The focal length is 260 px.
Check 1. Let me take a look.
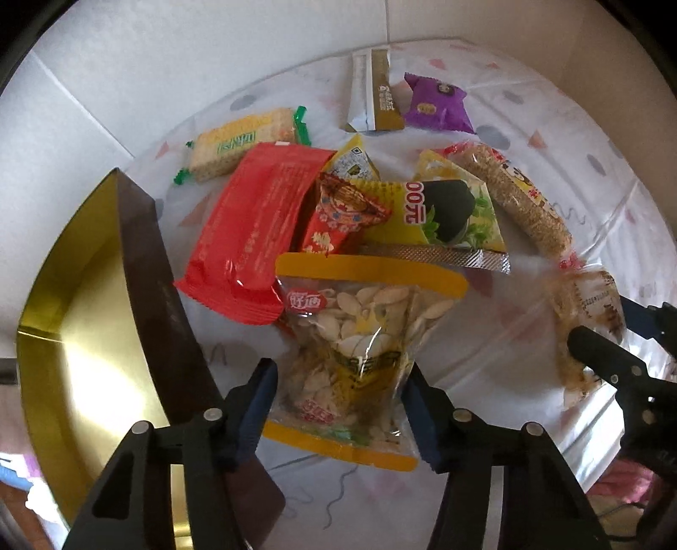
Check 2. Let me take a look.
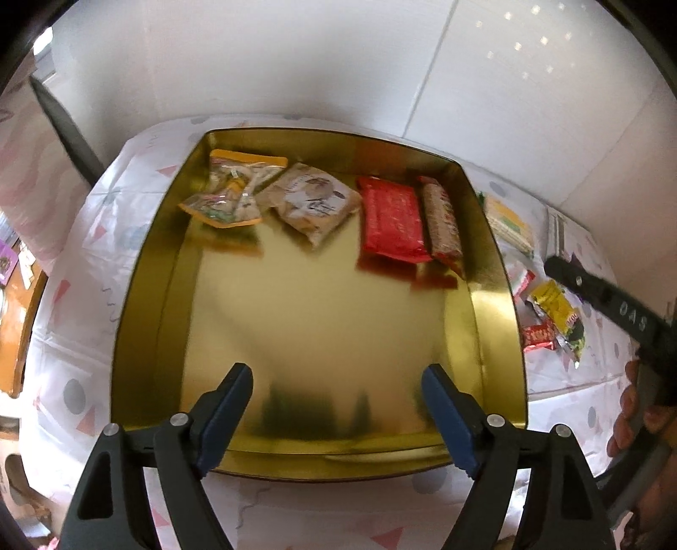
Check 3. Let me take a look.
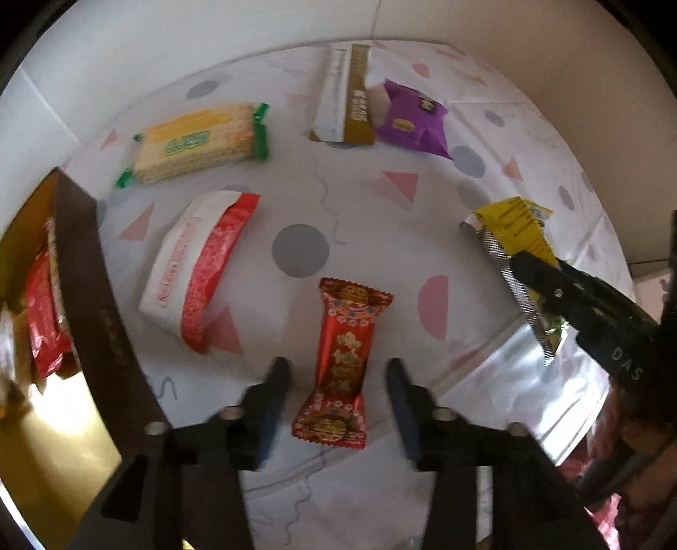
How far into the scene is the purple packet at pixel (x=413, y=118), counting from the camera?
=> 13.6 cm
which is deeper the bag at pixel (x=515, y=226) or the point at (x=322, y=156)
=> The point at (x=322, y=156)
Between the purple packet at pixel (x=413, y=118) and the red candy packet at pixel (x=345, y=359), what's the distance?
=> 15.2 cm
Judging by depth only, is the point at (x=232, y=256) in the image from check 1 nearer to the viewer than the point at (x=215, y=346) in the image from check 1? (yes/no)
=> Yes
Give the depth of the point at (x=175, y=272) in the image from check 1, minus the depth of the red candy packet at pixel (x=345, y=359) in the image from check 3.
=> 4.6 cm
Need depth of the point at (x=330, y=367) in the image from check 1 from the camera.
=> 10.1 cm
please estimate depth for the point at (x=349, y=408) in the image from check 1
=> 9.9 cm
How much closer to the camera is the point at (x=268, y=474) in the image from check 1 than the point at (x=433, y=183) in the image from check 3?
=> 3.8 cm
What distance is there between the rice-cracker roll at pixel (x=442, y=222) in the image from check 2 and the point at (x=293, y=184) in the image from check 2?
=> 14.4 cm
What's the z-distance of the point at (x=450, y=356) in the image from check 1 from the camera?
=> 12.1 cm
